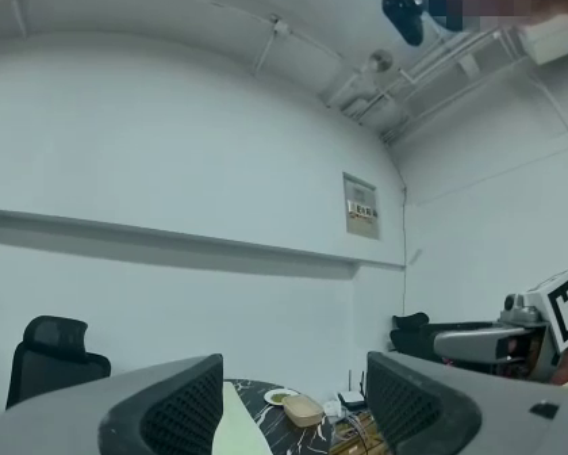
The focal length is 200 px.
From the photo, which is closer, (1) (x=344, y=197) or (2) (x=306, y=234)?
(2) (x=306, y=234)

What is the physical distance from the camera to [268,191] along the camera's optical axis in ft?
4.343

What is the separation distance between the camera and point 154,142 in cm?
107.5

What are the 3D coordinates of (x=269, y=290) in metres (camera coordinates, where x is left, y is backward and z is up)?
(0.094, -1.266, -0.404)

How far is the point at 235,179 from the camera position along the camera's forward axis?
1.242 m

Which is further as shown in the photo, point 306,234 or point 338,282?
point 338,282

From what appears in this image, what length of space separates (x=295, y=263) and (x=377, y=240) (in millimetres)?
829

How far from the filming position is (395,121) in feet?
7.292

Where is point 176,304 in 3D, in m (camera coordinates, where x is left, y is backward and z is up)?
(0.600, -1.002, -0.405)

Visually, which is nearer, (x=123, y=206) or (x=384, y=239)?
(x=123, y=206)

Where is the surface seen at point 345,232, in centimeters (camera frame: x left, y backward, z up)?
(-47.6, -153.7, -3.1)

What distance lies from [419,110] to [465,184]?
1.119 meters

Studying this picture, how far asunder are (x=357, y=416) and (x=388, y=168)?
243.4 cm

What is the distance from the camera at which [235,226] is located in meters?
1.148

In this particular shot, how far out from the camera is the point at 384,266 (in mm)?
1724

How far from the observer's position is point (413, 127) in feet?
7.161

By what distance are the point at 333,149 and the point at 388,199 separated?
0.788 m

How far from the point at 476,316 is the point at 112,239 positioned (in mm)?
2587

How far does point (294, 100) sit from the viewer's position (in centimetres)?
176.6

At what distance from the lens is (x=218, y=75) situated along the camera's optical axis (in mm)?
1457

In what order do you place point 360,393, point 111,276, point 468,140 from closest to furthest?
point 111,276, point 360,393, point 468,140

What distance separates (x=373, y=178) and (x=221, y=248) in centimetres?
163.8

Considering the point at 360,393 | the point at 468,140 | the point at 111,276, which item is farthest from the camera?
the point at 468,140
